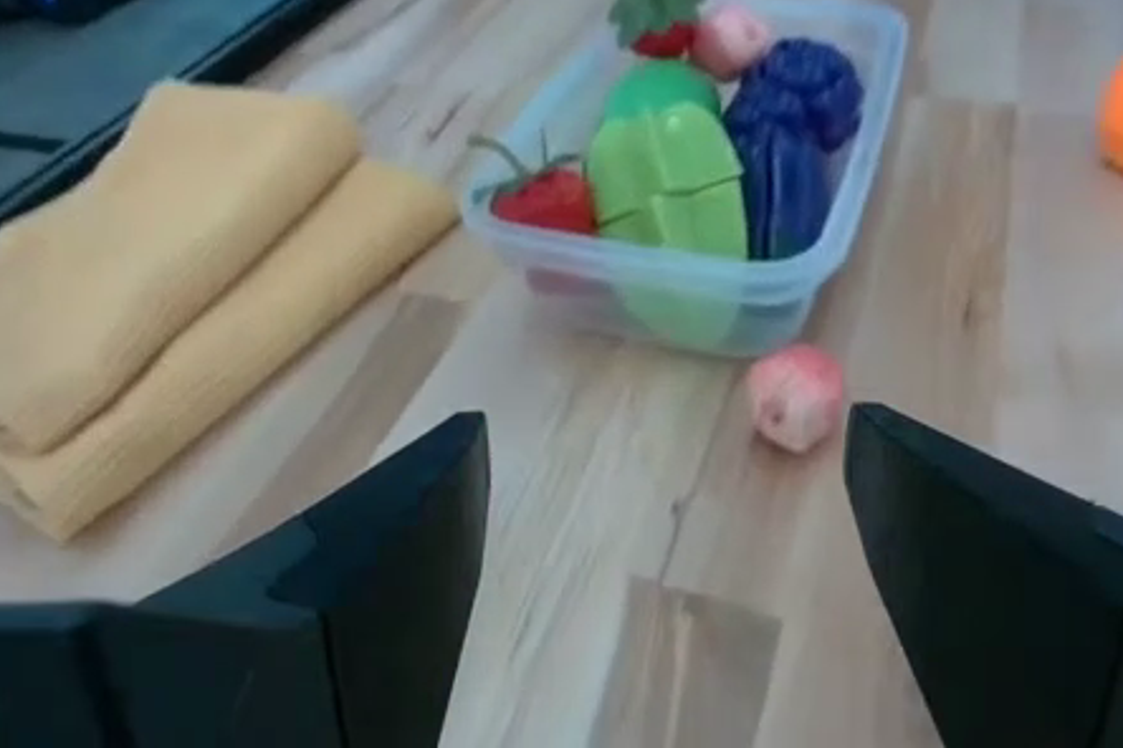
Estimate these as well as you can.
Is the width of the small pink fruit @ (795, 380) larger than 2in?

Nope.

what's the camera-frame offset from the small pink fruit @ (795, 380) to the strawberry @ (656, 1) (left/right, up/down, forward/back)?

Left by 1.2in; up by 5.5in; forward by 3.7in.

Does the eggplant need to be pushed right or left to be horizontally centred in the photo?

Left.

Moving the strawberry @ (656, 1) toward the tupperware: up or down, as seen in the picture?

Down.

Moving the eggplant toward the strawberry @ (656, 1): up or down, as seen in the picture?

Up.

